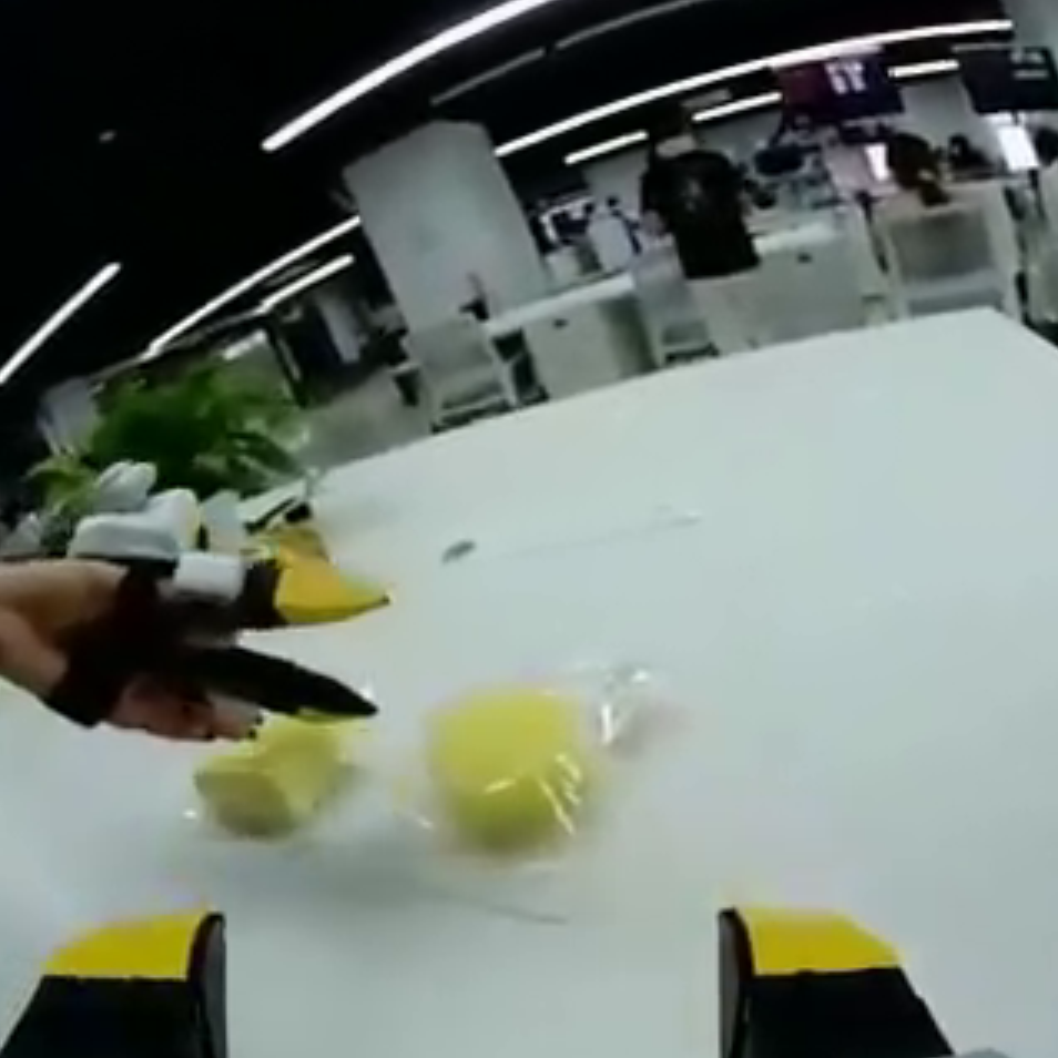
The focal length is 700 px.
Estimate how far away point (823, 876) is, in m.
0.235
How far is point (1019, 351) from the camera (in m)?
0.605
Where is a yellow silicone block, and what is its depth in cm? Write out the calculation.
Position in the image: (514, 763)
Opposite edges: (430, 768), (593, 768)
Size in pixels = 593 - 430 = 163 px
Physical size ≈ 8.0 cm
Distance = focal length * physical size / size in pixels = 700 * 8.0 / 163 = 34.4 cm
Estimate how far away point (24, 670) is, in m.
0.294
